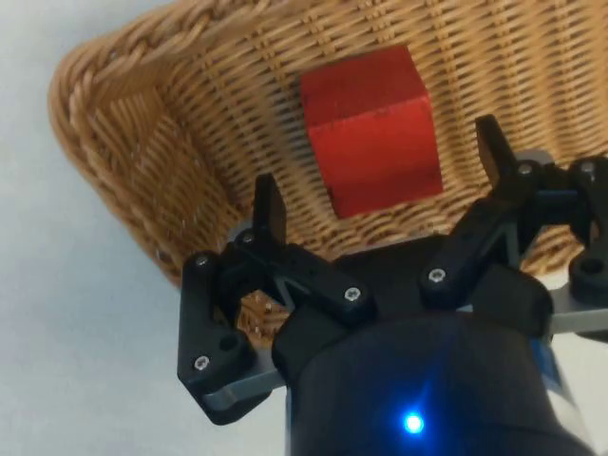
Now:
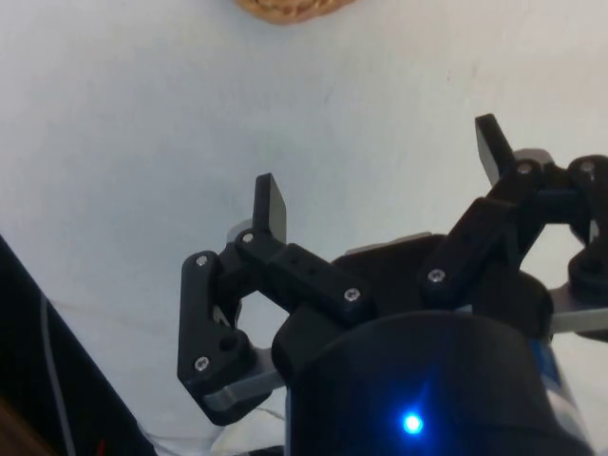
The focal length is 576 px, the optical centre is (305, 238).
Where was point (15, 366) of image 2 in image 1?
out of view
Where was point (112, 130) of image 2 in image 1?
[93, 386]
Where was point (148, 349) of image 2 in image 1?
out of view
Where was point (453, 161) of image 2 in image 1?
hidden
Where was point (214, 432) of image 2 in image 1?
out of view
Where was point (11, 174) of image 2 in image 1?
out of view
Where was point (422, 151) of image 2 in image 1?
hidden
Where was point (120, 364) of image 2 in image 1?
out of view
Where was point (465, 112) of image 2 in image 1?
hidden
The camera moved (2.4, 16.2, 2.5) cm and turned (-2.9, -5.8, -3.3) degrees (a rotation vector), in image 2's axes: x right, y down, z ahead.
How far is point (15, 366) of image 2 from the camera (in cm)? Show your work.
In image 1: out of view, so can't triangulate
Depth ~ 95.9 cm
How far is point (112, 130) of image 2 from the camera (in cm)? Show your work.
In image 1: (93, 386)
Lens distortion: small
With the camera's turn undone = (93, 386) rotated by (2.9, 5.8, 3.3) degrees = (152, 341)
Parallax in y = 341 - 130 = 211 px
Pixels from centre = 341 - 238 = 103 px
Depth = (focal length * move down - pixels from centre * move ahead) / parallax = (576 * 16.2 - 103 * 2.5) / 211 = (9331.2 - 257.5) / 211 = 9073.7 / 211 = 43.0 cm
